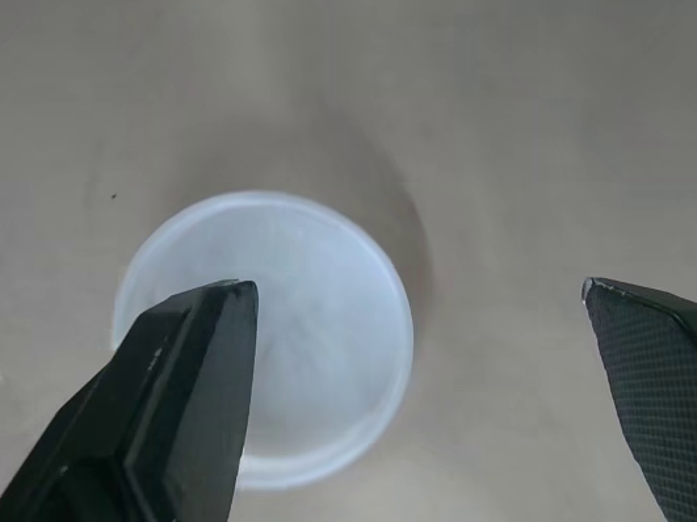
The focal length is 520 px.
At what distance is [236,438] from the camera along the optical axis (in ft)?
0.279

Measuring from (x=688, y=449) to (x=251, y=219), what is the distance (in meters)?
0.091

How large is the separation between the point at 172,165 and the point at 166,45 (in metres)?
0.030

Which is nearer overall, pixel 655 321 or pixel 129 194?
pixel 655 321

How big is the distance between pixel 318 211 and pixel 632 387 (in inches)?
2.83

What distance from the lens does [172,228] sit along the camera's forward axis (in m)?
0.116

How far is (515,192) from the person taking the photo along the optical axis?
0.122 meters

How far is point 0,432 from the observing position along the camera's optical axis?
14.4cm

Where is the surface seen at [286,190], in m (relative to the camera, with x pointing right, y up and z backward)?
(-0.015, 0.018, -0.128)

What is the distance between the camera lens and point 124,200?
13.3cm

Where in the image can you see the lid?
[264,363]

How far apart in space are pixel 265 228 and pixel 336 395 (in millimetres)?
43

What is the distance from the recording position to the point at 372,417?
0.403 feet

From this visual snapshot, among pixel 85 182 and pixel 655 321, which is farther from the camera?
pixel 85 182

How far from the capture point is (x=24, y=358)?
0.141 metres

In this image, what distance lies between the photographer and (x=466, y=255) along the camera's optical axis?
125 mm

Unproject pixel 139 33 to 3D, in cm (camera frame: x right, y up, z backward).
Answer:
(-5.2, 5.7, -12.8)
